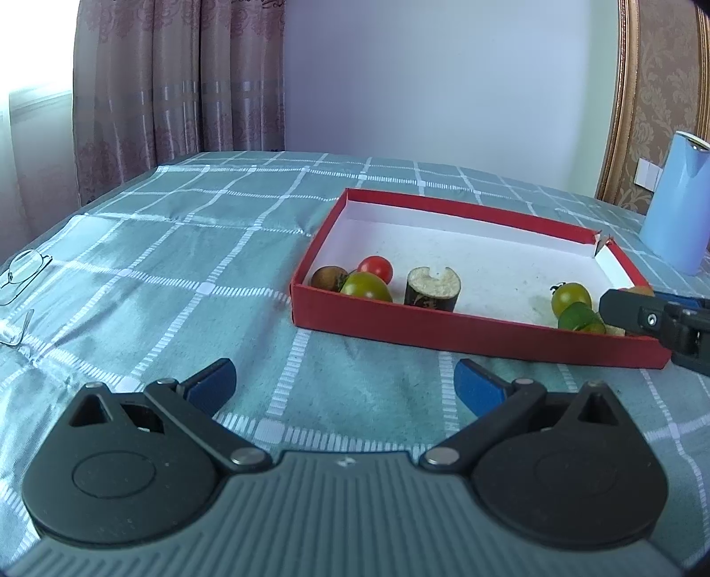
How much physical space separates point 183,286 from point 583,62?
124.0 centimetres

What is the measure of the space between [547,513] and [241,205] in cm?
40.1

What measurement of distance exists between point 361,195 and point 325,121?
992 mm

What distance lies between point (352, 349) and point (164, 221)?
0.281 meters

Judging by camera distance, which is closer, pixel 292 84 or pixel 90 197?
pixel 90 197

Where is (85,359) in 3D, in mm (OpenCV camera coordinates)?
(-172, 51, 164)

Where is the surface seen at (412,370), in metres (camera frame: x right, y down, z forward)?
(0.040, 0.053, 0.187)

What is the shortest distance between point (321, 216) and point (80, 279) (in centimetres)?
26.4

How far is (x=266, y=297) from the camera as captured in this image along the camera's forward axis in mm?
235

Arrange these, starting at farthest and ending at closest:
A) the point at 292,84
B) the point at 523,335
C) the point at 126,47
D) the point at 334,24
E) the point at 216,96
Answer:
1. the point at 292,84
2. the point at 334,24
3. the point at 216,96
4. the point at 126,47
5. the point at 523,335

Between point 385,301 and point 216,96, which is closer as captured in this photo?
point 385,301

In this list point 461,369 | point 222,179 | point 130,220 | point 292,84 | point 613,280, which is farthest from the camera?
point 292,84

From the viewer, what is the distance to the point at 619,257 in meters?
0.276

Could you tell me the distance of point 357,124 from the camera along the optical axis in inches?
44.86

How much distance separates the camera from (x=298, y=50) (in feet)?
3.453

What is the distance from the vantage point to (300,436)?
0.145 meters

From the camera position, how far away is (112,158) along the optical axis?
0.680 meters

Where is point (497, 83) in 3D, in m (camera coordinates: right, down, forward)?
(0.503, -0.655, 0.868)

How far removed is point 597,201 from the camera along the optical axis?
0.584m

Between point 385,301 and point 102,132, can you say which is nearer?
point 385,301

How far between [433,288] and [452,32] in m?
1.096

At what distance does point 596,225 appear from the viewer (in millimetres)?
437

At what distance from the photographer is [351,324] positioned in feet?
0.656
